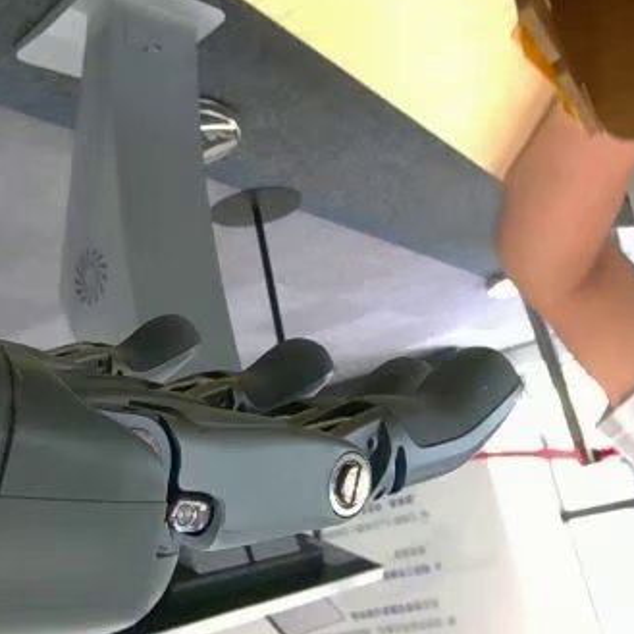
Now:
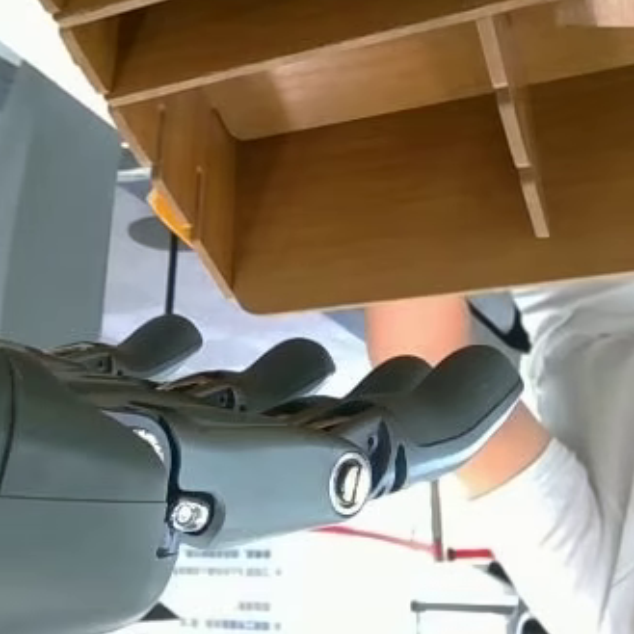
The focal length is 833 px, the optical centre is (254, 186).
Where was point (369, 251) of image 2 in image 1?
out of view
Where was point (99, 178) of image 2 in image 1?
[186, 165]
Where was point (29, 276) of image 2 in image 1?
[151, 273]
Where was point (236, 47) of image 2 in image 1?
out of view
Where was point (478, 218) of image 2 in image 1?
out of view
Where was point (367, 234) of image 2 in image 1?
out of view
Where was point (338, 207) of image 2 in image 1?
out of view
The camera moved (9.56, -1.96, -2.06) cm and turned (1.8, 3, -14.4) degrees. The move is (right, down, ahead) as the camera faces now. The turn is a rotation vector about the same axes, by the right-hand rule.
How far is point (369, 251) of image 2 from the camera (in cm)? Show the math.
Same point in image 1: out of view, so can't triangulate
Estimated depth ≈ 25.2 cm
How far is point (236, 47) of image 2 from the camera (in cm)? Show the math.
Same point in image 1: out of view, so can't triangulate
Estimated depth ≈ 21.0 cm
